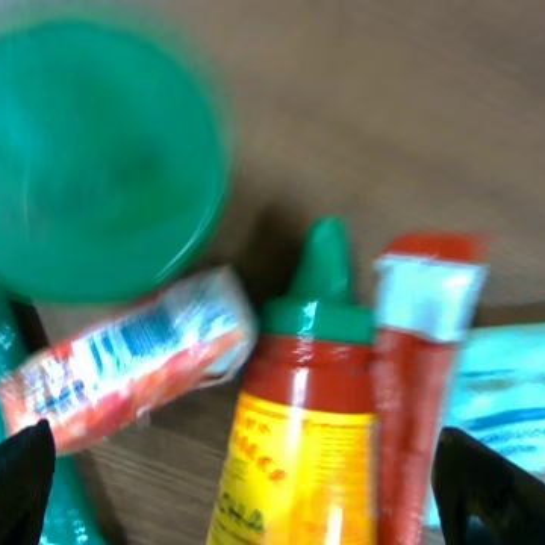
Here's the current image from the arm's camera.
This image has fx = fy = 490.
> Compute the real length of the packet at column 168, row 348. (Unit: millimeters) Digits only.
75
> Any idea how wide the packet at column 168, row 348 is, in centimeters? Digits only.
2.7
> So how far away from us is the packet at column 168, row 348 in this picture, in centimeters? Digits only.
13.6
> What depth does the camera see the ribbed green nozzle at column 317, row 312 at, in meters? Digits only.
0.156
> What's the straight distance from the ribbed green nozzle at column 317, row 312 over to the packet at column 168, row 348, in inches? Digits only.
1.9
